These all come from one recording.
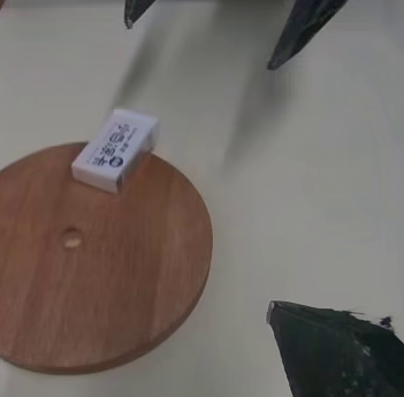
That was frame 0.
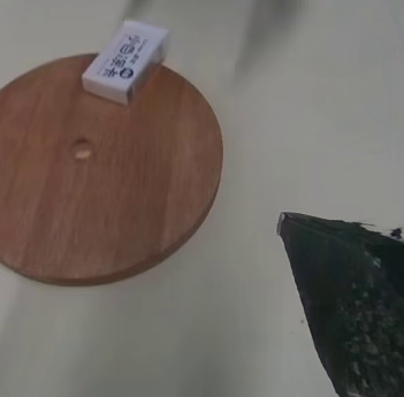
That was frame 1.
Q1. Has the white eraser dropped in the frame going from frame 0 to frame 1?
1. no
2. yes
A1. 1

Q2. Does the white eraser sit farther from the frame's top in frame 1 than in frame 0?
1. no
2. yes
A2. 1

